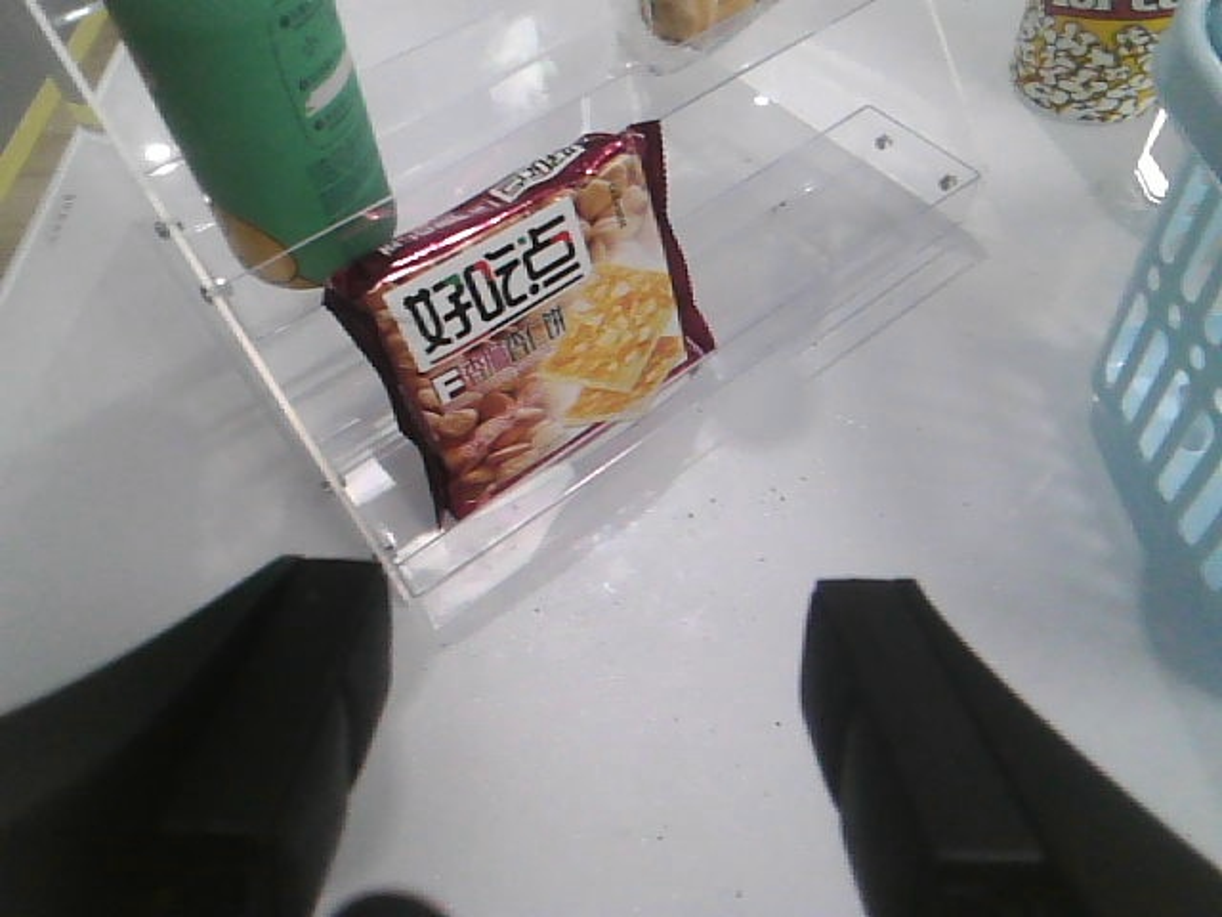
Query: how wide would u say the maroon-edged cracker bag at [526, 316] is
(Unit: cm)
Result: 13.9cm.
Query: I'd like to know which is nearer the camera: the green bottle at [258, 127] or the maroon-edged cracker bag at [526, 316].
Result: The green bottle.
